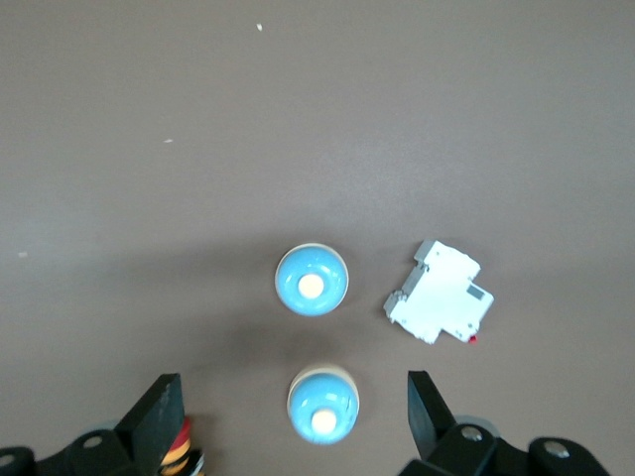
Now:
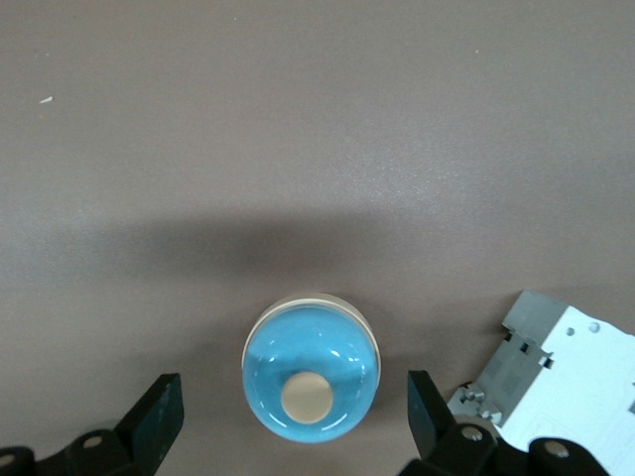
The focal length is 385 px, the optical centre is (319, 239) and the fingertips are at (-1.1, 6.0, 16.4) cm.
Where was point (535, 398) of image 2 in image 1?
[421, 286]
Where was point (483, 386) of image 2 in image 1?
[403, 289]
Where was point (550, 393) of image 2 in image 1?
[428, 283]
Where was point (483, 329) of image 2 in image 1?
[403, 260]
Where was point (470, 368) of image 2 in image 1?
[397, 281]
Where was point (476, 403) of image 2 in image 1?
[397, 297]
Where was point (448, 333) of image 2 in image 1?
[385, 263]
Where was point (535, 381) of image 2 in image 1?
[421, 278]
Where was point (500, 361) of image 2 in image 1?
[411, 276]
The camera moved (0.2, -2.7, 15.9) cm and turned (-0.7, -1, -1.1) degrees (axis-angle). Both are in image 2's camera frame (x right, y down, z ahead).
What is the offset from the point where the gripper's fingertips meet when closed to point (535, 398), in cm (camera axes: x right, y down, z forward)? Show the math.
In image 1: (421, 286)
Lens distortion: small
Without the rotation = (421, 286) rotated by (0.7, 1, 1.1) degrees = (427, 283)
Disparity in y = 283 - 398 = -115 px
Pixels from centre = 283 - 239 = 44 px
Depth = (focal length * move down - pixels from centre * move ahead) / disparity = (385 * (-2.7) - 44 * 15.9) / (-115) = (-1039.5 - 699.6) / (-115) = -1739.1 / (-115) = 15.1 cm
Right of the camera = (x - centre x) * depth / focal length = (535 - 319) * 15.1 / 385 = 8.5 cm
Down from the camera = (y - centre y) * depth / focal length = (398 - 239) * 15.1 / 385 = 6.2 cm
From the fingertips = (right, down, depth) - fingertips = (8.5, 6.2, 15.1) - (-1.1, 6.0, 16.4) = (9.6, 0.2, -1.3) cm
Between the fingers? no
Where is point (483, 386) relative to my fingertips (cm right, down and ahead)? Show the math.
In image 1: (403, 289)
Lens distortion: small
Without the rotation = (403, 289) rotated by (0.7, 1, 1.1) degrees = (409, 286)
Disparity in y = 286 - 386 = -100 px
Pixels from centre = 286 - 239 = 47 px
Depth = (focal length * move down - pixels from centre * move ahead) / disparity = (385 * (-2.7) - 47 * 15.9) / (-100) = (-1039.5 - 747.3) / (-100) = -1786.8 / (-100) = 17.9 cm
Right of the camera = (x - centre x) * depth / focal length = (483 - 319) * 17.9 / 385 = 7.6 cm
Down from the camera = (y - centre y) * depth / focal length = (386 - 239) * 17.9 / 385 = 6.8 cm
From the fingertips = (right, down, depth) - fingertips = (7.6, 6.8, 17.9) - (-1.1, 6.0, 16.4) = (8.7, 0.8, 1.5) cm
Between the fingers? no
